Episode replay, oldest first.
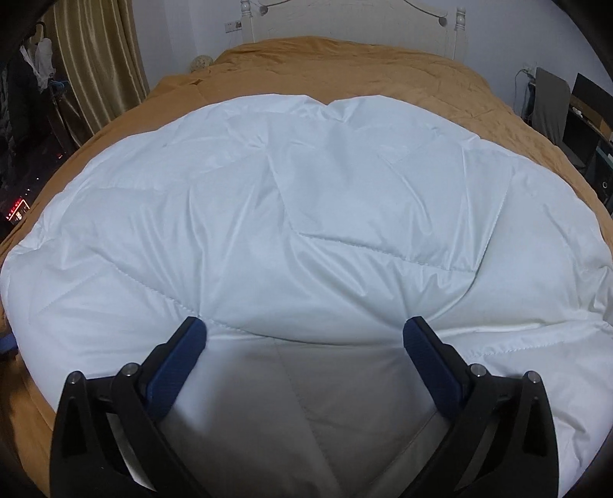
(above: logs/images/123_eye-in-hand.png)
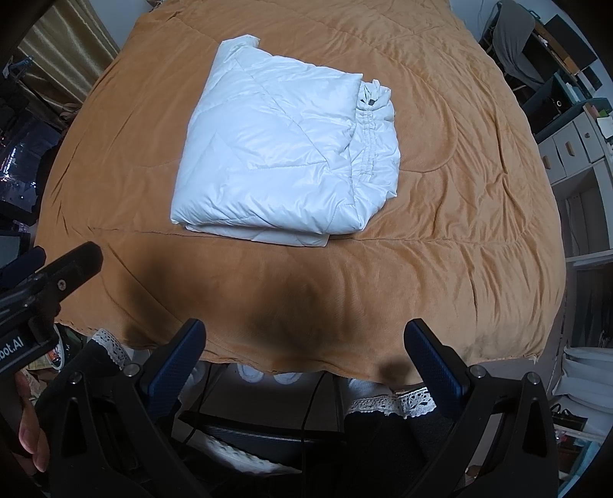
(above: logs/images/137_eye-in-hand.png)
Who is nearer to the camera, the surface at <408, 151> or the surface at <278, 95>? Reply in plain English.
Of the surface at <278, 95> and the surface at <408, 151>, the one nearer the lens is the surface at <278, 95>.
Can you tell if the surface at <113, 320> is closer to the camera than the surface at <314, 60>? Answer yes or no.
yes
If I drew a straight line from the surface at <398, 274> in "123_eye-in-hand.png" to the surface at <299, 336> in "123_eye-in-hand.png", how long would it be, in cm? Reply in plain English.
Between the surface at <398, 274> in "123_eye-in-hand.png" and the surface at <299, 336> in "123_eye-in-hand.png", the distance is 6 centimetres.
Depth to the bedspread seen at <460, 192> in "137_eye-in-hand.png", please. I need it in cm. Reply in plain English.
The estimated depth of the bedspread seen at <460, 192> in "137_eye-in-hand.png" from the camera is 41 centimetres.
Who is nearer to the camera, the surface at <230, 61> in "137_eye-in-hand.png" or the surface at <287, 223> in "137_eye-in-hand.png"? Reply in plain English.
Between the surface at <230, 61> in "137_eye-in-hand.png" and the surface at <287, 223> in "137_eye-in-hand.png", the one closer to the camera is the surface at <287, 223> in "137_eye-in-hand.png".
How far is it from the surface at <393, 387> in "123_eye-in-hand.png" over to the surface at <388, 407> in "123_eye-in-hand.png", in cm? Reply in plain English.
The distance from the surface at <393, 387> in "123_eye-in-hand.png" to the surface at <388, 407> in "123_eye-in-hand.png" is 1 centimetre.
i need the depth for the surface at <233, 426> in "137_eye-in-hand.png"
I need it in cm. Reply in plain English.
The range from the camera to the surface at <233, 426> in "137_eye-in-hand.png" is 41 centimetres.
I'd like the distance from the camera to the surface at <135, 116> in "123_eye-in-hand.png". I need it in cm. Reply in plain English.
The z-distance from the camera to the surface at <135, 116> in "123_eye-in-hand.png" is 53 centimetres.
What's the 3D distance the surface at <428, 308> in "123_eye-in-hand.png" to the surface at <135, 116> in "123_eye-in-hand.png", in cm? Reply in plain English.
The actual distance between the surface at <428, 308> in "123_eye-in-hand.png" and the surface at <135, 116> in "123_eye-in-hand.png" is close to 88 centimetres.
